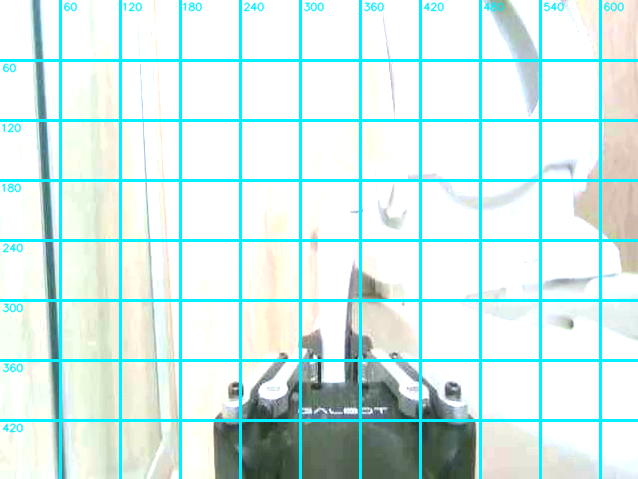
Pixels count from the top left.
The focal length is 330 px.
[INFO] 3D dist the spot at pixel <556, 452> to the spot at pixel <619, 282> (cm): 36
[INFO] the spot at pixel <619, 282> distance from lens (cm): 49
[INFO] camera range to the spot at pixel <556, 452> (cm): 26
